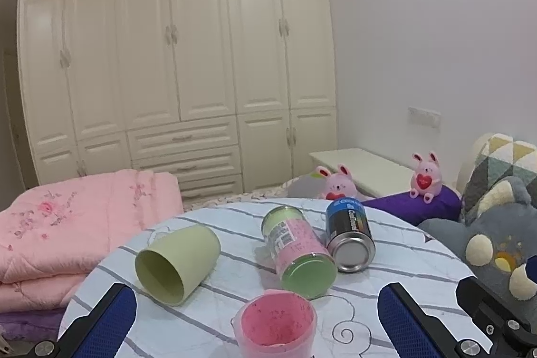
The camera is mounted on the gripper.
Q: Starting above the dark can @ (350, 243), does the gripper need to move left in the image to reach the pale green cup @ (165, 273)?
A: yes
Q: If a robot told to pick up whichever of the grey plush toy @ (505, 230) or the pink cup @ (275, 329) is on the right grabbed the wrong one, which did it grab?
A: the pink cup
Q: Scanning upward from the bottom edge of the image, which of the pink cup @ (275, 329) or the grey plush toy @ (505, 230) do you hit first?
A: the pink cup
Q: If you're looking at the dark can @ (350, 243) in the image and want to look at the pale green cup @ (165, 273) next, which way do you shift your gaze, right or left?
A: left
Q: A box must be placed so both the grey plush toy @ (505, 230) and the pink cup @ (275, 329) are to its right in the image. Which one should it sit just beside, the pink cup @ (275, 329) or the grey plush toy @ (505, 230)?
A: the pink cup
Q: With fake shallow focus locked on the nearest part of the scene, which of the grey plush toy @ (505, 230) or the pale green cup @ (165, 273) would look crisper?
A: the pale green cup
